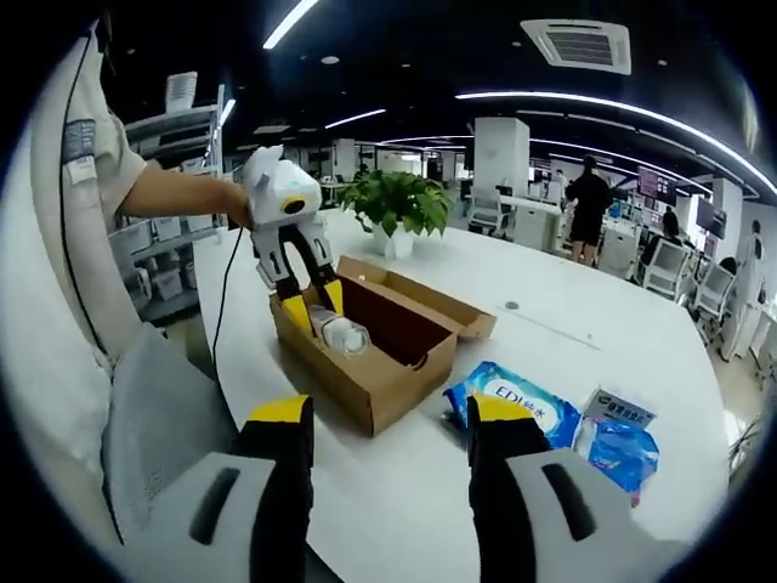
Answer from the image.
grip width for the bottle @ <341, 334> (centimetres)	3.0
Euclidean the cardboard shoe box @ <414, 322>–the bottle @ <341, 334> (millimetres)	186
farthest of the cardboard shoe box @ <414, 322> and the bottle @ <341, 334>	cardboard shoe box
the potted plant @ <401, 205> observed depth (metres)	0.758
